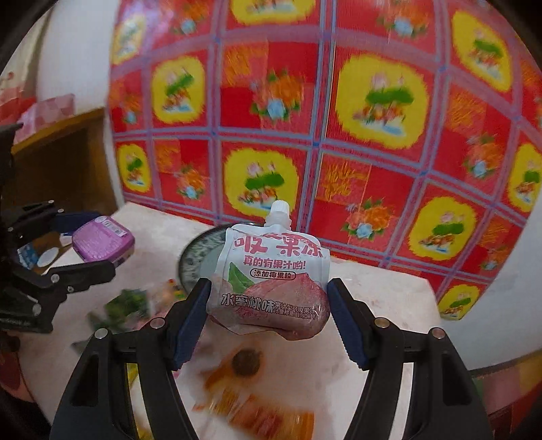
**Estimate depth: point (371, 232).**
About 28.1 cm.

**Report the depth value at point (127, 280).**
About 22.4 cm.

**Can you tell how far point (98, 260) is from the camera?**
About 10.7 cm.

